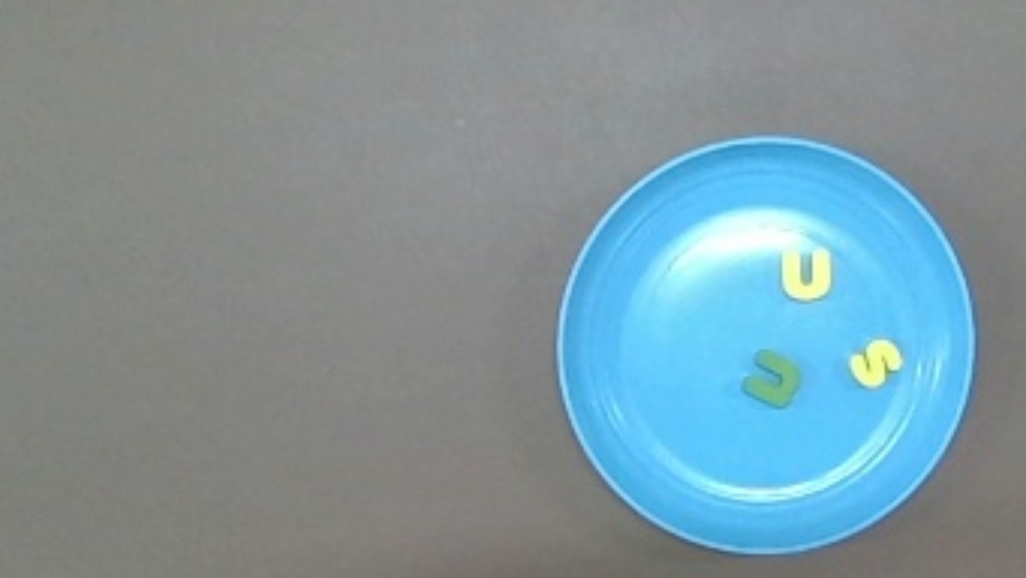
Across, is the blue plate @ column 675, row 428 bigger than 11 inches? Nope.
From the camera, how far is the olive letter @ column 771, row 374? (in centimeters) The depth is 57.2 centimeters.
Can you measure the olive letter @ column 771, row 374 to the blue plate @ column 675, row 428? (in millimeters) They're about 54 millimeters apart.
